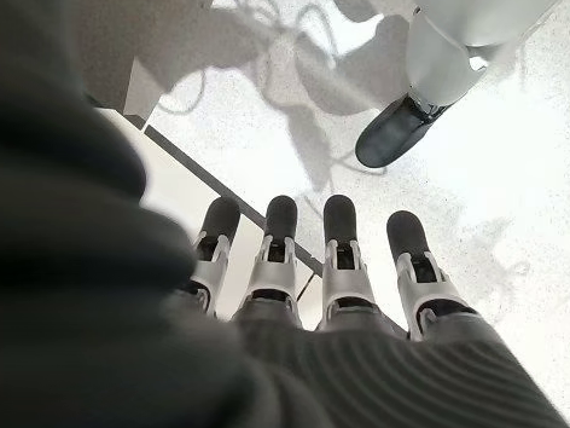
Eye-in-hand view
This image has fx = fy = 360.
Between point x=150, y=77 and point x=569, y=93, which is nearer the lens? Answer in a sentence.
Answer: Of point x=150, y=77 and point x=569, y=93, the one nearer the lens is point x=569, y=93.
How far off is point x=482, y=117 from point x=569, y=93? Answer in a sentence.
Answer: Between point x=569, y=93 and point x=482, y=117, the distance is 3.9 inches.
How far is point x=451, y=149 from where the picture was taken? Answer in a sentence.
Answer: From the lens, point x=451, y=149 is about 19.8 inches away.
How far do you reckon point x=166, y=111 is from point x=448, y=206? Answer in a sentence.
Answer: The direct distance between point x=166, y=111 and point x=448, y=206 works out to 18.8 inches.
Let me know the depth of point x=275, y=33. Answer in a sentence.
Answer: The camera is separated from point x=275, y=33 by 21.2 inches.
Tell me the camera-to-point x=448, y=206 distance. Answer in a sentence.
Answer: The distance from the camera to point x=448, y=206 is 20.3 inches.
